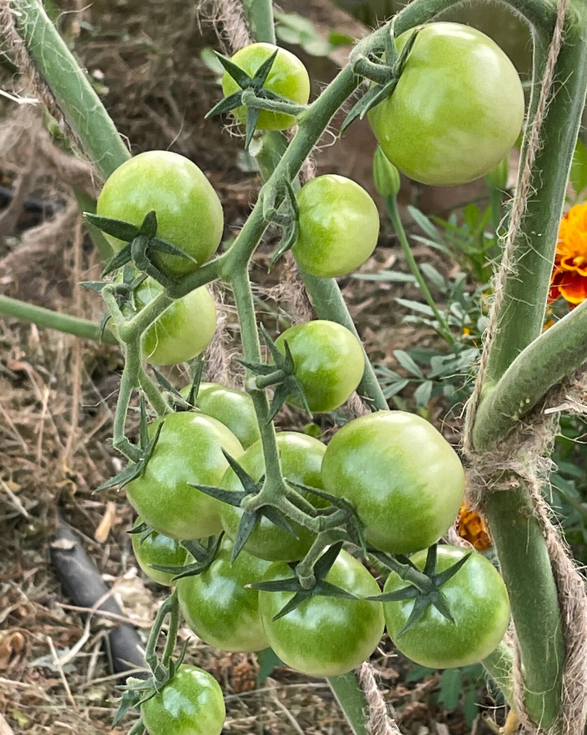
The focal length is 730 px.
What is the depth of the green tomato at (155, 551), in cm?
37.8
